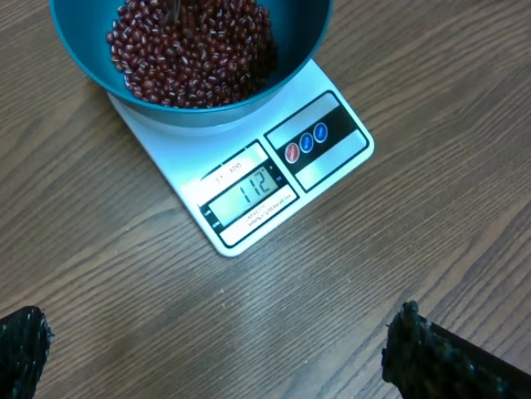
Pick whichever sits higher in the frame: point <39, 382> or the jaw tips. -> The jaw tips.
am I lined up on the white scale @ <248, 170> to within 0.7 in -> No.
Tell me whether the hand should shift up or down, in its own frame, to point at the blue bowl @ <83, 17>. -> Up.
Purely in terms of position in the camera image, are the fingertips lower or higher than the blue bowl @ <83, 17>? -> Lower.
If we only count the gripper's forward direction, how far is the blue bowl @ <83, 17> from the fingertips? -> 0.192 m.
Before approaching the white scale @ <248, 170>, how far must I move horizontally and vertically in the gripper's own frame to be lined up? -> Right by 0.018 m, down by 0.027 m.
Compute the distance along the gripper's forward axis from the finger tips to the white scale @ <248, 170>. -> 0.185 m.
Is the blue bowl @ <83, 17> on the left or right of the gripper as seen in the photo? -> Left.
